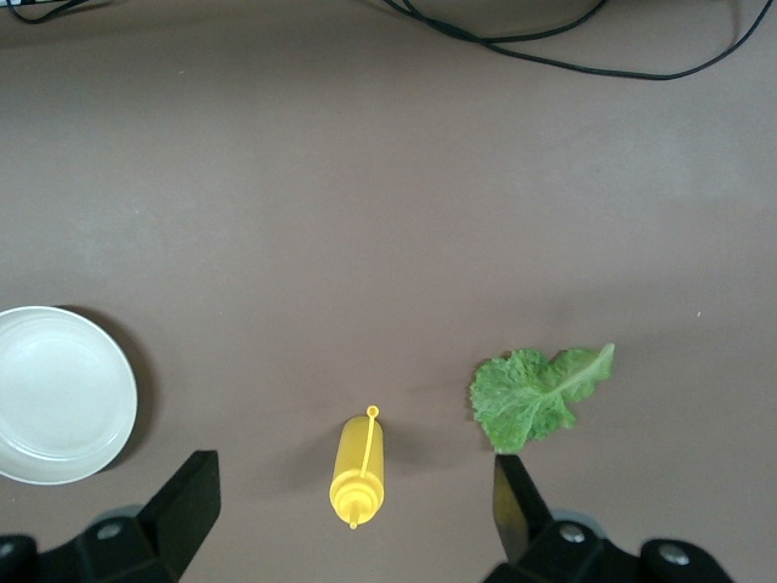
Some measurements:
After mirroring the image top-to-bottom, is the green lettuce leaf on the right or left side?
right
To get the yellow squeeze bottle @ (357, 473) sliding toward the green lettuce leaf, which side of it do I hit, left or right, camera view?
left
